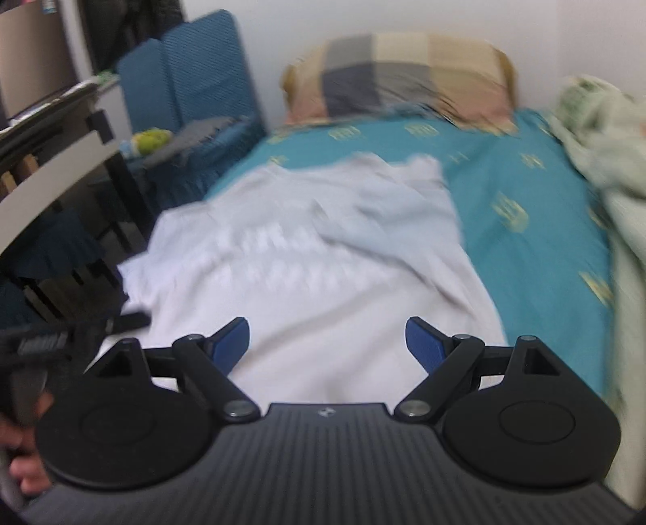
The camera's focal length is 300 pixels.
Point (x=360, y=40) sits 80.9 cm from the camera.
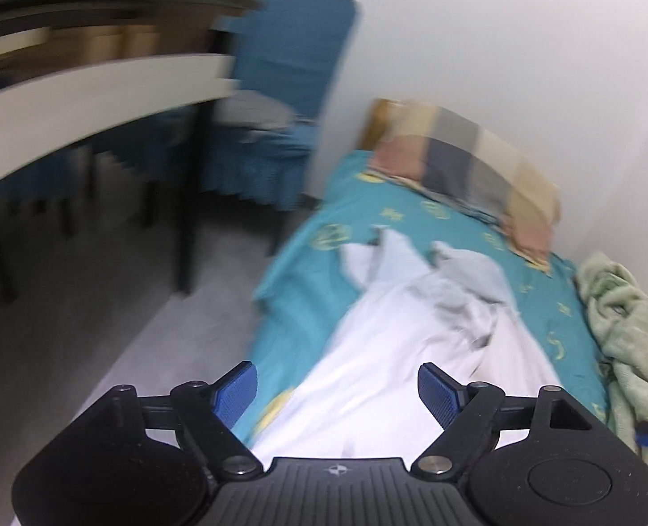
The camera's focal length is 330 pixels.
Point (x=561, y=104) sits 93.8 cm from the camera.
